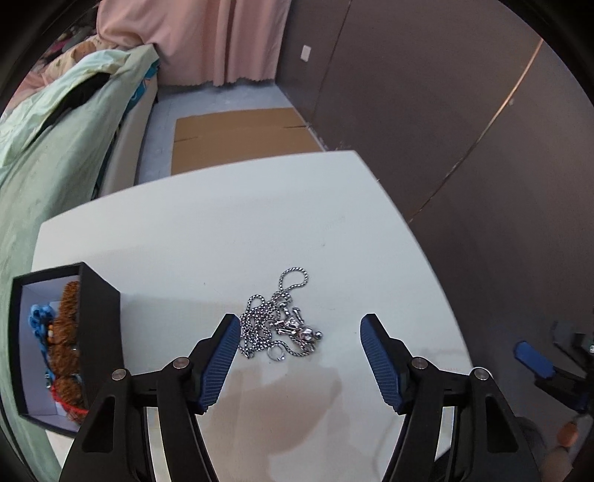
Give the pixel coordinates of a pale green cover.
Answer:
[48, 148]

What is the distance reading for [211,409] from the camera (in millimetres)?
128

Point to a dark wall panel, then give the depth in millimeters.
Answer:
(408, 111), 511 millimeters

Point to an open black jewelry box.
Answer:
(100, 333)

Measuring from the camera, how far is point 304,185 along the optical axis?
238mm

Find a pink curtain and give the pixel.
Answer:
(222,37)

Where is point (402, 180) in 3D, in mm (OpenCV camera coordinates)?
(323, -239, 629)

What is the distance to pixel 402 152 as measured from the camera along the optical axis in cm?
59.4

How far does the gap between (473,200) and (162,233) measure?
1.992 ft

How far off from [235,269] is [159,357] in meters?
0.10

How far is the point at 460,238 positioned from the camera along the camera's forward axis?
1.583 feet

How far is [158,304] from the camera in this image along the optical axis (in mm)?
156

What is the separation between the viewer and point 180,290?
165mm

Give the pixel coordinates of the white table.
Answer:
[222, 230]

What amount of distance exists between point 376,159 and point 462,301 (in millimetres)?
537

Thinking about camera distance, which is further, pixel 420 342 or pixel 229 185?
pixel 229 185

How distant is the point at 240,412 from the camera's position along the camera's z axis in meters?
0.13

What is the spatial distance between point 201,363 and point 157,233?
0.16 metres

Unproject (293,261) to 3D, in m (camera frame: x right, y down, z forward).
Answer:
(-0.005, 0.004, 0.195)

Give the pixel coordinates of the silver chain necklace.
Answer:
[281,326]

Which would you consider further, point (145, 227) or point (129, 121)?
point (129, 121)

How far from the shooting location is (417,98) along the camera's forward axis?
46.4 cm

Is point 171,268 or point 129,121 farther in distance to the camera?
point 129,121
